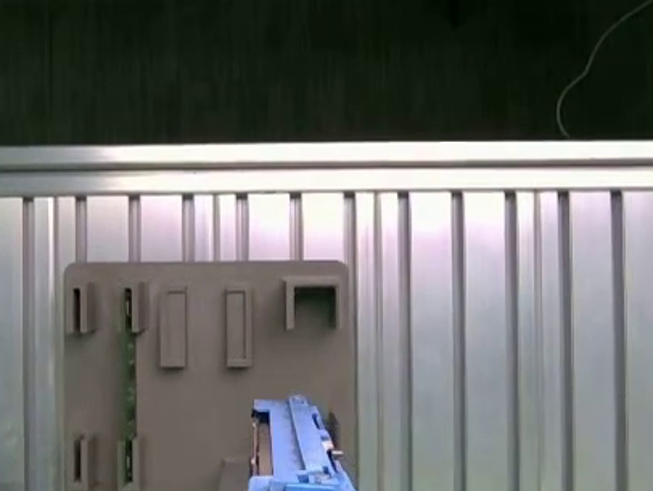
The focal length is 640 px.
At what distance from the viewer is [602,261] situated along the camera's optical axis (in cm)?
49.4

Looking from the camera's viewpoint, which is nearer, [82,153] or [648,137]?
[82,153]

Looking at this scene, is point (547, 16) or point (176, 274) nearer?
point (176, 274)

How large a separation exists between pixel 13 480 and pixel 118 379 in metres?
0.11

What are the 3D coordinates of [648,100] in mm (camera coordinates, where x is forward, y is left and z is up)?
(1357, -643, 289)

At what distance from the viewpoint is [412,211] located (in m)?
0.48

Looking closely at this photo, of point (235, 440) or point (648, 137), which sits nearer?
point (235, 440)

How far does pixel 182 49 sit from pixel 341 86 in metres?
0.33

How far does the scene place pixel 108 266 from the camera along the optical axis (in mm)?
446

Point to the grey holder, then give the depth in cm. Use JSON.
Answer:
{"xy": [205, 369], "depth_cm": 44.5}

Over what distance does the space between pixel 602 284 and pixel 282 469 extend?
397 millimetres

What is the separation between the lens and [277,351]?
0.45m

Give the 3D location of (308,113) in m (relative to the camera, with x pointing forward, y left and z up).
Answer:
(1.285, 0.040, 0.261)

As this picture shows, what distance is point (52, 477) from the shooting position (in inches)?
17.35

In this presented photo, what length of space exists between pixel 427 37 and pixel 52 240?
103.8 centimetres

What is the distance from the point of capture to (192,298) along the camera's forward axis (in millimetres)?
447

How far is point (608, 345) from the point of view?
0.49 m

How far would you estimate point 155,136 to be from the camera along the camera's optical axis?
1.25 meters
